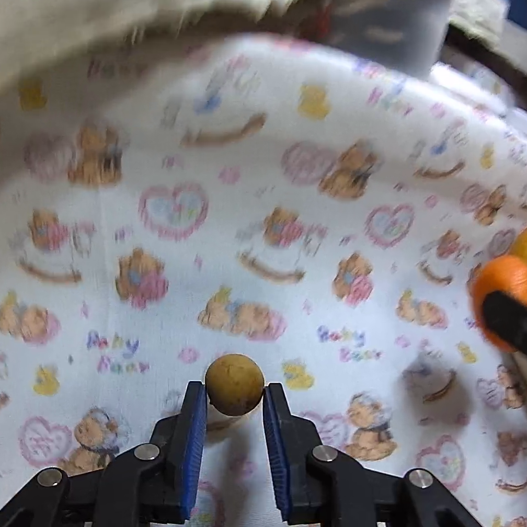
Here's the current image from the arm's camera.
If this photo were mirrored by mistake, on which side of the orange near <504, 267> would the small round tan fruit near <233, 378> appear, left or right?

right

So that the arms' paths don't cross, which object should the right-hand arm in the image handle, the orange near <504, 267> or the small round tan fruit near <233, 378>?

the orange

